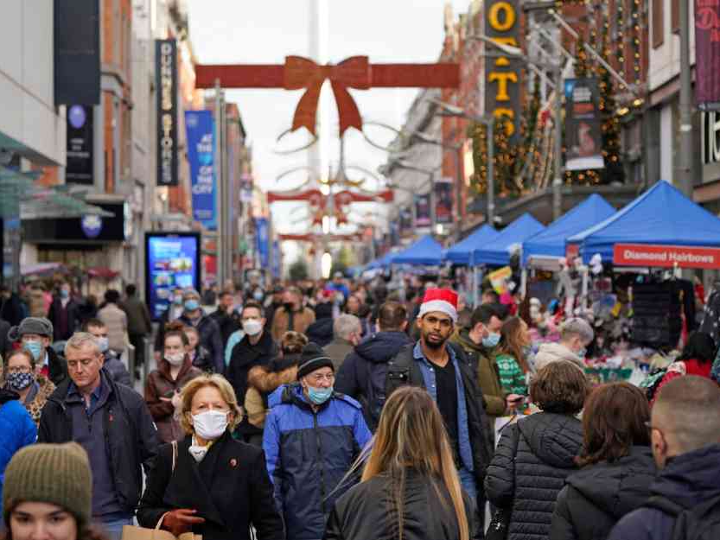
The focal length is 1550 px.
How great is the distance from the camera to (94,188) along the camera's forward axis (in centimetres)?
4858

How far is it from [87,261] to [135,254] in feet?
37.1

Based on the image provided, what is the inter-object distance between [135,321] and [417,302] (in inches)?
273

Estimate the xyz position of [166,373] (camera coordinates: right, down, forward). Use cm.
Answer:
(-139, 75, 1115)

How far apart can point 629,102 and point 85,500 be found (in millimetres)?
32018

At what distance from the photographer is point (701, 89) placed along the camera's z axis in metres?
17.0

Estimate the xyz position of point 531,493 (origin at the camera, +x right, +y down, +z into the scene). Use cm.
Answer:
(74, 97, 676)

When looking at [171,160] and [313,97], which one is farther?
[171,160]

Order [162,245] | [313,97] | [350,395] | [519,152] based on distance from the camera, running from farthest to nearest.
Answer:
1. [519,152]
2. [313,97]
3. [162,245]
4. [350,395]

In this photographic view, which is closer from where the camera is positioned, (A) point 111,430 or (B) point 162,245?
(A) point 111,430

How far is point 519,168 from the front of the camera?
5048 cm

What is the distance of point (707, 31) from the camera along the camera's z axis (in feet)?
55.5

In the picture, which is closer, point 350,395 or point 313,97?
point 350,395

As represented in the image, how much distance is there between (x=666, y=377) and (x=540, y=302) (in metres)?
14.1

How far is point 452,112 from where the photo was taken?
131 ft

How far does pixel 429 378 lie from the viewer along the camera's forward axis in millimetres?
9287

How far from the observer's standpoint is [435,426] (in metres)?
5.57

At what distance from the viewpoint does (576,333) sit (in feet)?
37.1

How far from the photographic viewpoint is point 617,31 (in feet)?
127

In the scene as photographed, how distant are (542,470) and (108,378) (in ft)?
8.39

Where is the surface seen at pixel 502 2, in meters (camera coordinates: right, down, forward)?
(4.97, -9.34, 54.16)

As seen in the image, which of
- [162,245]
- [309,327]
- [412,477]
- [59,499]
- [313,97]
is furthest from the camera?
[313,97]

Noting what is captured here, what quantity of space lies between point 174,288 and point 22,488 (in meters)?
29.5
